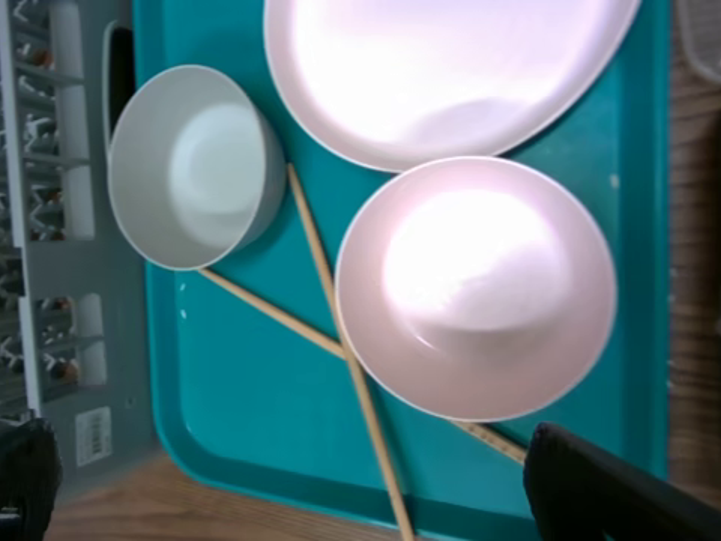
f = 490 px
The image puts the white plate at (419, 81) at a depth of 26.4 centimeters.
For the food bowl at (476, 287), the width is 12.0 centimeters.
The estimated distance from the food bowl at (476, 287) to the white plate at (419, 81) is 11.5 centimeters.
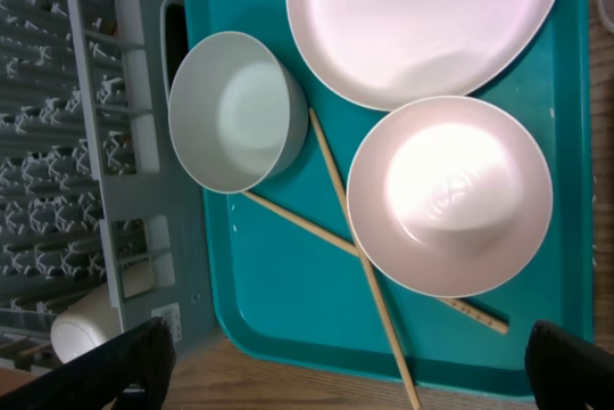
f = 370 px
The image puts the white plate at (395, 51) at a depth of 26.5 centimeters.
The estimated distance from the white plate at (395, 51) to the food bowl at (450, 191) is 10.8 centimeters.
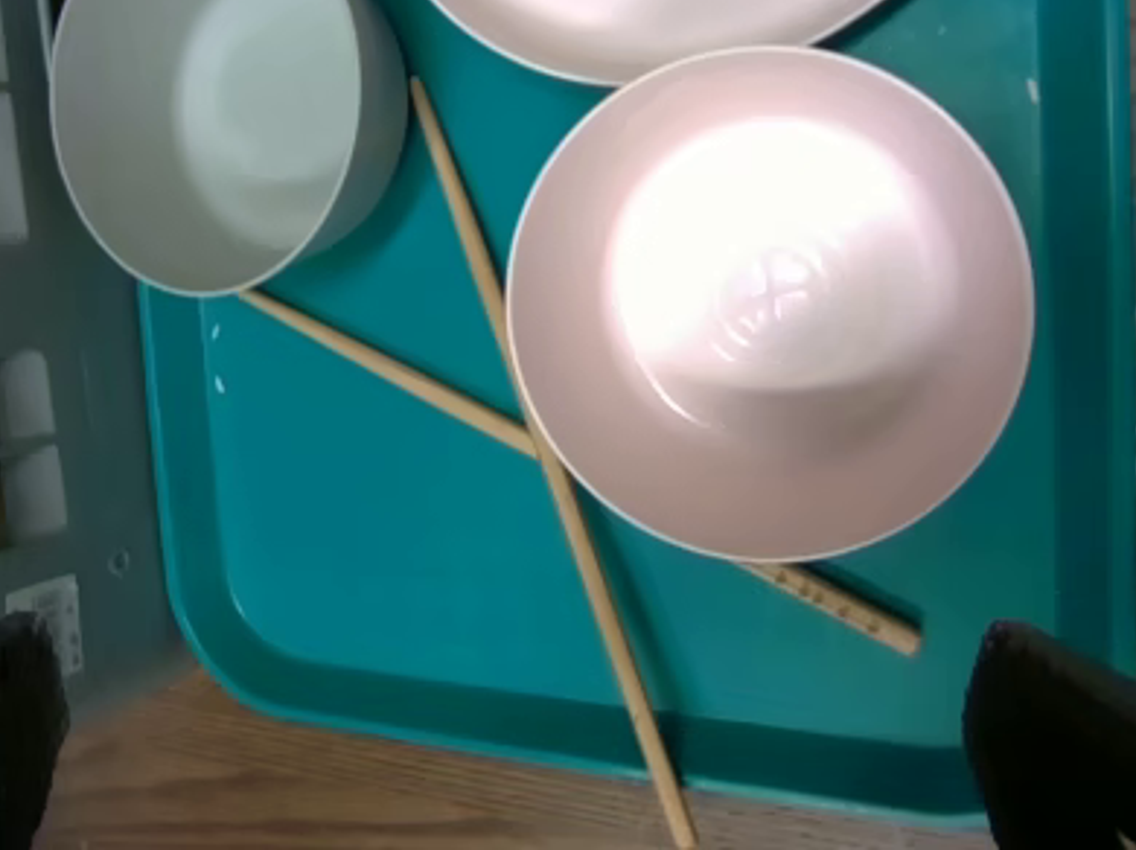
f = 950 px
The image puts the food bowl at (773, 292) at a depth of 25.8 centimeters.
